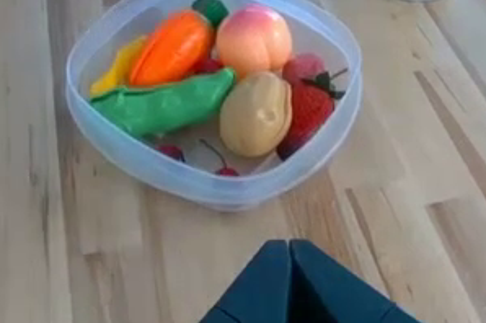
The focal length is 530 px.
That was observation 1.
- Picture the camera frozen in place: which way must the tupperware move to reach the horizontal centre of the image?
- left
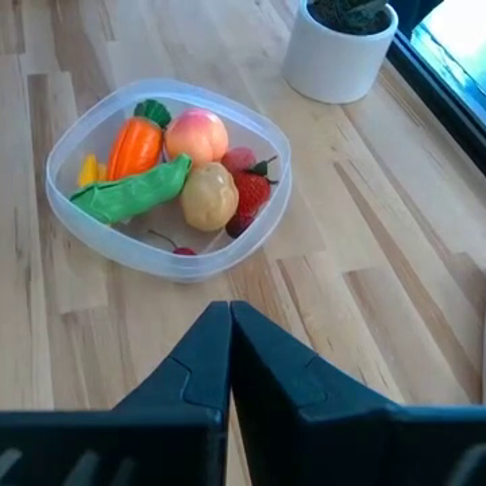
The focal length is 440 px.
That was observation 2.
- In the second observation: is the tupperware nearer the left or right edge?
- left
